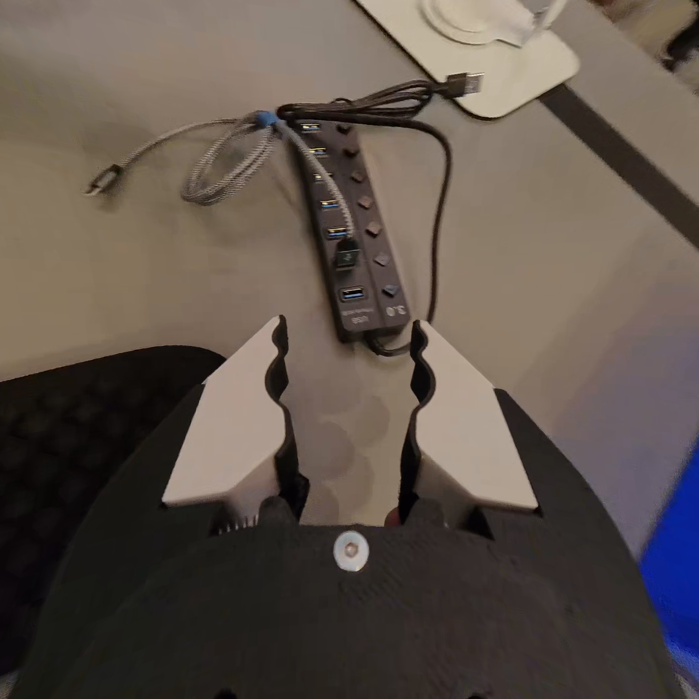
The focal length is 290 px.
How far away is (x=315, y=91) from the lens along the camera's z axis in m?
0.25

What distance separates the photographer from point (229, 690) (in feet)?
0.12

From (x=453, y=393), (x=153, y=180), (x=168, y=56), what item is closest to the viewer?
(x=453, y=393)

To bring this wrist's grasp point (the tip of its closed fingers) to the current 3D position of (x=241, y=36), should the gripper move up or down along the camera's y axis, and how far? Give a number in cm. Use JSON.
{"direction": "up", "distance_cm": 25.6}

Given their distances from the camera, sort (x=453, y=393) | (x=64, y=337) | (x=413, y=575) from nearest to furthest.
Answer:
(x=413, y=575) → (x=453, y=393) → (x=64, y=337)

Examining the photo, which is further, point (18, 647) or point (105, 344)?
point (105, 344)

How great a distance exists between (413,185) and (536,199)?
0.359 feet

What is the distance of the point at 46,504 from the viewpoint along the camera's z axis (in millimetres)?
135

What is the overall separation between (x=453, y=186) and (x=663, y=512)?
0.898 feet

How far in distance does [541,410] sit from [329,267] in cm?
17.3

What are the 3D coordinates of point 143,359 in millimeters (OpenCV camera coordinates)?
(-111, 6, 159)

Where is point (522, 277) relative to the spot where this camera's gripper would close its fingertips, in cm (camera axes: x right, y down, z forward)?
(13.5, -4.1, 7.6)

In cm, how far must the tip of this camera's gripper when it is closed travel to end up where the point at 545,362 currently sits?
15.5

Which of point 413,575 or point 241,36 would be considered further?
point 241,36

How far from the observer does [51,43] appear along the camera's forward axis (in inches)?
8.83

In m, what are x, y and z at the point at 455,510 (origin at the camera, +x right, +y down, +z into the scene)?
(0.024, 0.036, 0.065)

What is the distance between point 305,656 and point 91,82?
356 mm

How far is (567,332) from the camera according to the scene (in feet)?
0.72

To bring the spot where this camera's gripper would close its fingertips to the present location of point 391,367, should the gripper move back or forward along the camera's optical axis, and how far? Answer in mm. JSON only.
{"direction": "forward", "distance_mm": 43}

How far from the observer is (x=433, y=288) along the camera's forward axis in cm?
21.3

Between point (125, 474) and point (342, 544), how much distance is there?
0.05 m

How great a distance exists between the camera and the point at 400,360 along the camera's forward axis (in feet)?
0.65

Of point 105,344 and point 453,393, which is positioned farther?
point 105,344

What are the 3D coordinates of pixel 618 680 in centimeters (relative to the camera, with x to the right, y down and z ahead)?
(3.5, 4.3, 3.8)

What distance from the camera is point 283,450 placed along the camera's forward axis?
2.80 inches

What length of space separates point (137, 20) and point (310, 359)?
32.0 cm

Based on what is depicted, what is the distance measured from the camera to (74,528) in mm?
134
